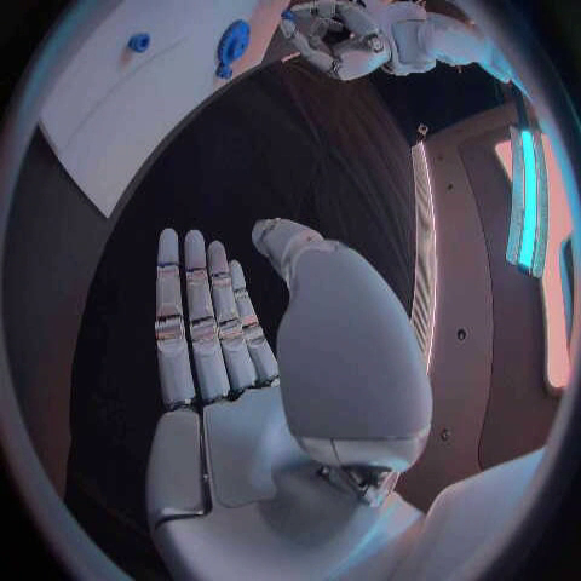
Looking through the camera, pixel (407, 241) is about 136.2cm away.
